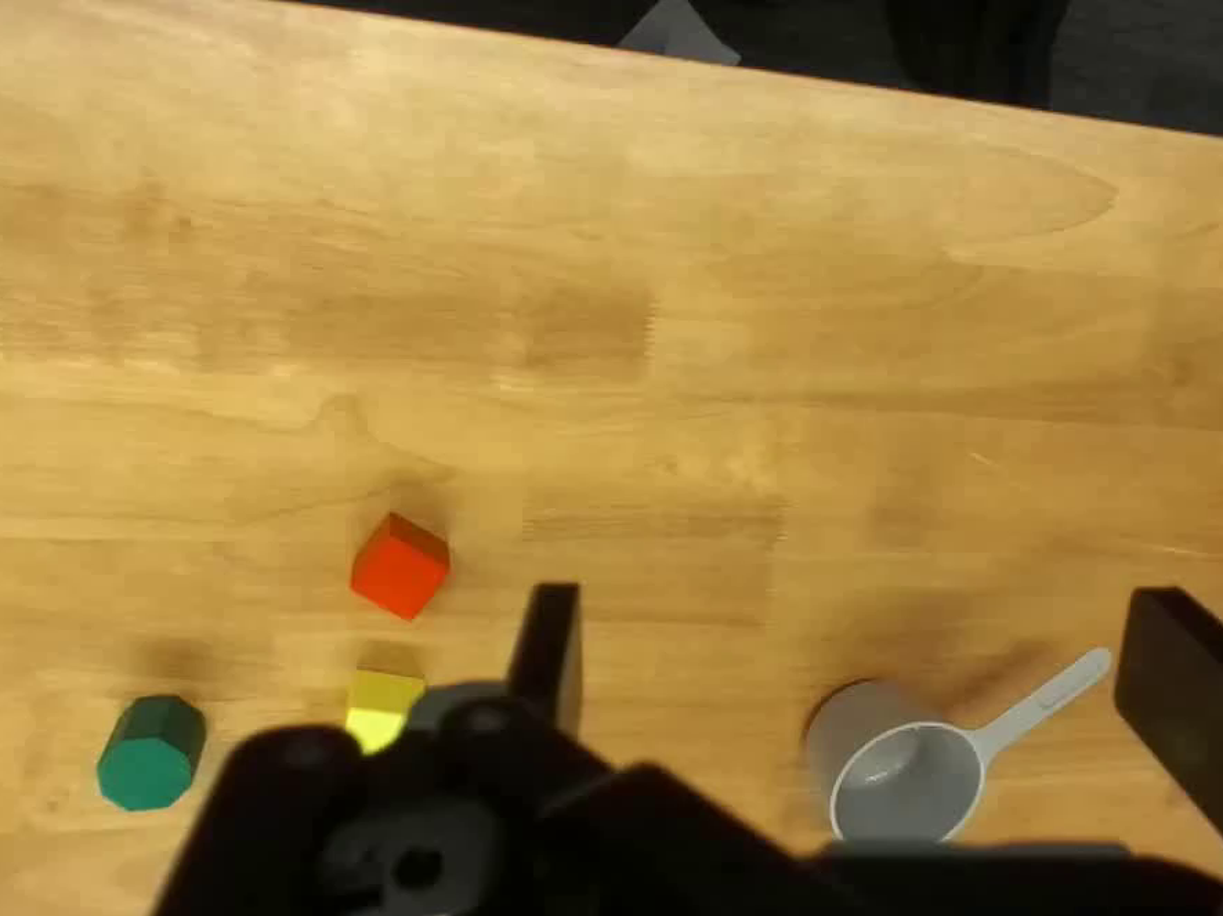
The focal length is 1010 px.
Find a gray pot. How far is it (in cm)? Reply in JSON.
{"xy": [856, 726], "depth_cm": 53.1}
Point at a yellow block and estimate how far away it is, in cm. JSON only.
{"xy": [377, 701], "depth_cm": 47.6}
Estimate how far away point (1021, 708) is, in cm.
58.1
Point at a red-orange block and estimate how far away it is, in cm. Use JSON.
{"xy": [400, 568], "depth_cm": 44.9}
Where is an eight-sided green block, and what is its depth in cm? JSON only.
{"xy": [149, 755], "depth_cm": 44.3}
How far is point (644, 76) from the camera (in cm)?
42.7
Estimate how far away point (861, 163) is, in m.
0.461
